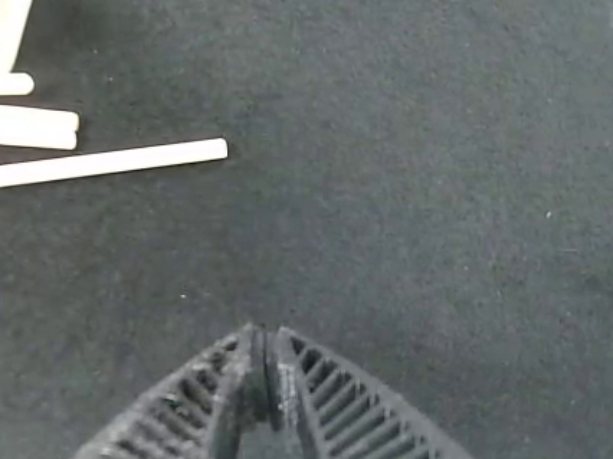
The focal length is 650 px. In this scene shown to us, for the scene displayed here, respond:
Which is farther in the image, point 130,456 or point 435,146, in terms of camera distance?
point 435,146

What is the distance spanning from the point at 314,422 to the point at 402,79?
0.454ft

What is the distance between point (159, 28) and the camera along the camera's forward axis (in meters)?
0.206

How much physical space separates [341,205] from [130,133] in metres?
0.064

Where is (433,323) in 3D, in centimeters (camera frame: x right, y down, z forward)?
(3.6, 2.6, 18.3)

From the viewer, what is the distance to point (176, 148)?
0.622 feet

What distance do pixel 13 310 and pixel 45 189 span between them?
34mm

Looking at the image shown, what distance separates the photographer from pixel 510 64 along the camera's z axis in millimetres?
223

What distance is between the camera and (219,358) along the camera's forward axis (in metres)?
0.123

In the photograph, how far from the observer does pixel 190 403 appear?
4.20 inches

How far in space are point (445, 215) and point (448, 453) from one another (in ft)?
0.369

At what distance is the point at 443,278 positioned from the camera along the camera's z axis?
0.188 m

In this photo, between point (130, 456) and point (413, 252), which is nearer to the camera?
point (130, 456)

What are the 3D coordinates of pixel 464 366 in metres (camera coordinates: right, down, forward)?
(0.044, 0.038, 0.179)

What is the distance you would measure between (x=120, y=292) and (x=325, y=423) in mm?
86

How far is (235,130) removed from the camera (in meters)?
0.196

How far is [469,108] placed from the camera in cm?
21.4

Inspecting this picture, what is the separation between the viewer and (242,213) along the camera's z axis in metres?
0.186

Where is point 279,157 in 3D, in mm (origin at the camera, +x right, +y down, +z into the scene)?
(-8, -21, 195)

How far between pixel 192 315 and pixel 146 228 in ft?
0.092
